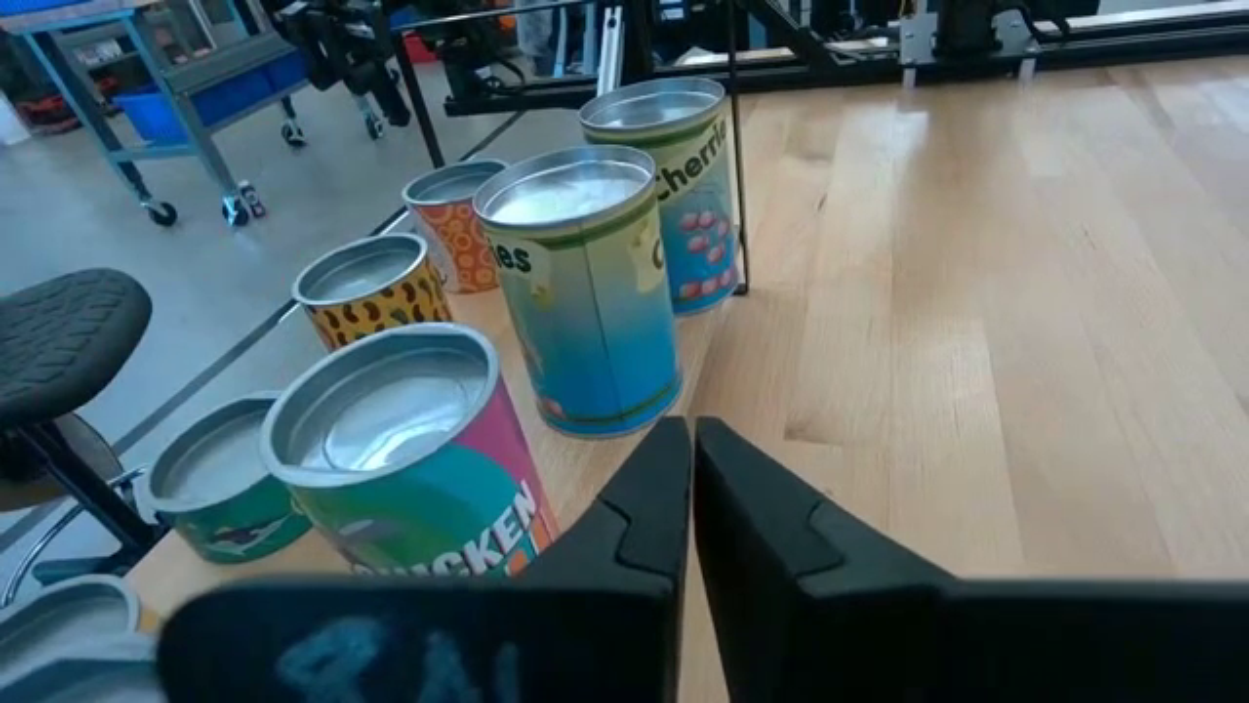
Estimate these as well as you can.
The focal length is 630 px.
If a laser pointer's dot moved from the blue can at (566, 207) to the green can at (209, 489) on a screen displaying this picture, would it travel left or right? left
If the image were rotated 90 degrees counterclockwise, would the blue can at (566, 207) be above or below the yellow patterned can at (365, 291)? above
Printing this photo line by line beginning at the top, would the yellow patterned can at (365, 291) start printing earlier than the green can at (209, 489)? yes
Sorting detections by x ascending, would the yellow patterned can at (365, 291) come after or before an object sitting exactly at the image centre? before
